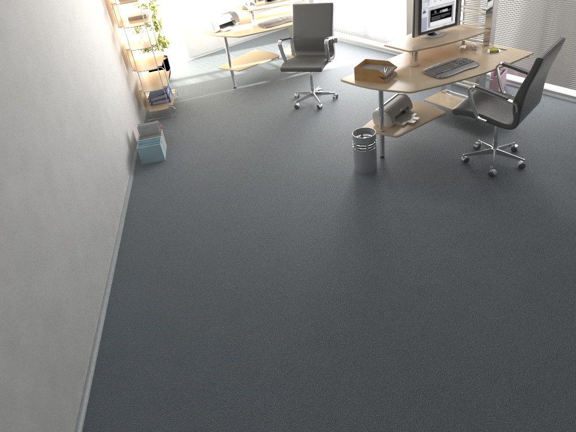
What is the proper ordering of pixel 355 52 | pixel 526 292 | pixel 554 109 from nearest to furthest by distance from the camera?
pixel 526 292 → pixel 554 109 → pixel 355 52

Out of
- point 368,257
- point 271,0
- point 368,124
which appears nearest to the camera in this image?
point 368,257

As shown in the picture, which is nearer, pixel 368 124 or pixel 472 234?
pixel 472 234

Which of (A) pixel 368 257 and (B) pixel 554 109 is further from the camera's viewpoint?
(B) pixel 554 109

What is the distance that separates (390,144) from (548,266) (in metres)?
2.04

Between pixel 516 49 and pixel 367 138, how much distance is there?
65.3 inches

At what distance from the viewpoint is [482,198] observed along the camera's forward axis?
13.2 ft

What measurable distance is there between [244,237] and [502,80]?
3529 millimetres

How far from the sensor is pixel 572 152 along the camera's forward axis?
4.41 m

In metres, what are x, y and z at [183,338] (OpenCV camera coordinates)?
(-0.68, 0.80, 3.23)

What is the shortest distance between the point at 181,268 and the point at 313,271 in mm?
1017

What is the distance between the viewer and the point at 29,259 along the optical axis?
8.61 ft

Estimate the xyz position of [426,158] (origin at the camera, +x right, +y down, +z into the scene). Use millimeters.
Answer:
(1288, -531, 4635)

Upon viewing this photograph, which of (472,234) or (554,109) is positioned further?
(554,109)

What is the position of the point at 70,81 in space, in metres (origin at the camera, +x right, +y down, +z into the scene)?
(-1.66, -1.03, 3.82)

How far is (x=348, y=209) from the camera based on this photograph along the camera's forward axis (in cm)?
415

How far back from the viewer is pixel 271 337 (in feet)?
10.3

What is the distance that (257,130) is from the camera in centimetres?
558

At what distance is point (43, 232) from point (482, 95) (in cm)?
359

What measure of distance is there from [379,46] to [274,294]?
495 cm

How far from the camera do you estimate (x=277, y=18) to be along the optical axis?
6421 mm

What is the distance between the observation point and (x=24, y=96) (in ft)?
9.67

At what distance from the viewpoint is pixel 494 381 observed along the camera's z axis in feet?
8.86
